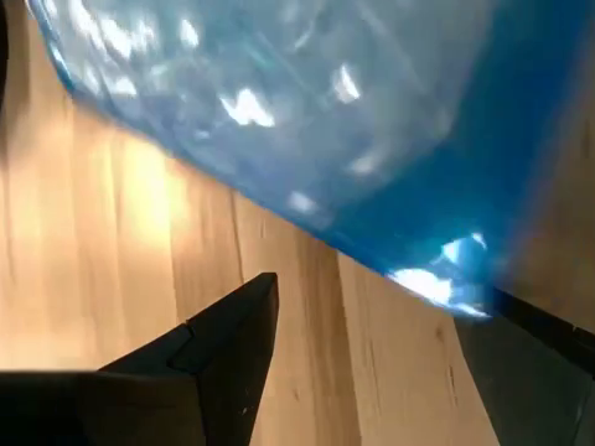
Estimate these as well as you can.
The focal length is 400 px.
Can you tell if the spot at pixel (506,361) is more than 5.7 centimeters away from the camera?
yes

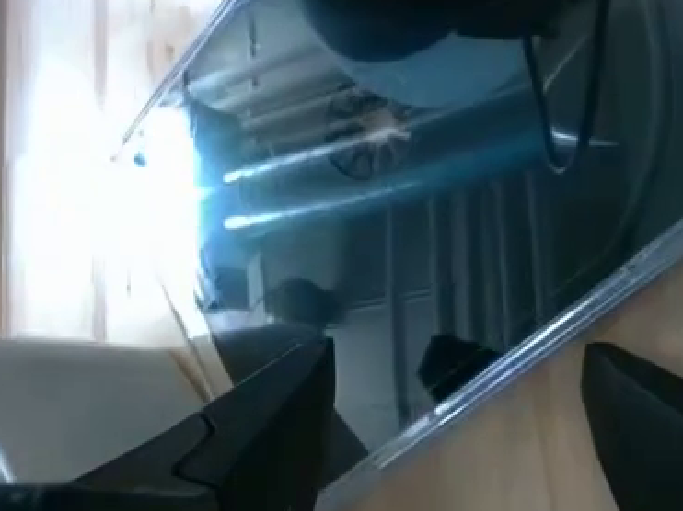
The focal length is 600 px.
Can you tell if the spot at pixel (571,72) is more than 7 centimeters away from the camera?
yes

